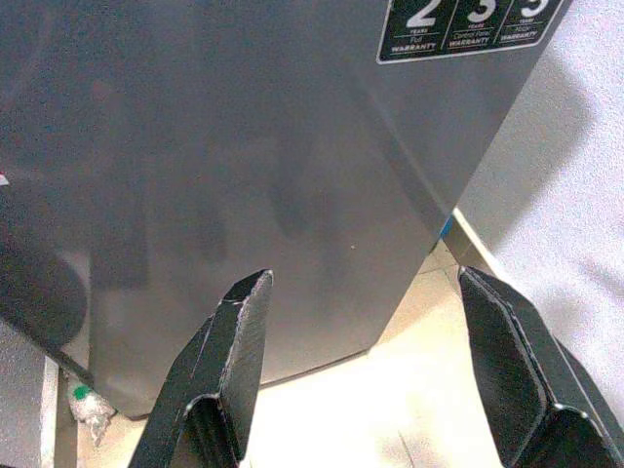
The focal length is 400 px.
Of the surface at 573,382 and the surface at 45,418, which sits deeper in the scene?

the surface at 45,418

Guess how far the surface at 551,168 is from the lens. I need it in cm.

70.7 cm

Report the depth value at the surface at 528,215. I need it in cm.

77.9 cm

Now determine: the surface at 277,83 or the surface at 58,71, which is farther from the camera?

the surface at 277,83

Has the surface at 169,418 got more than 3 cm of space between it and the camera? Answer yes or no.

yes

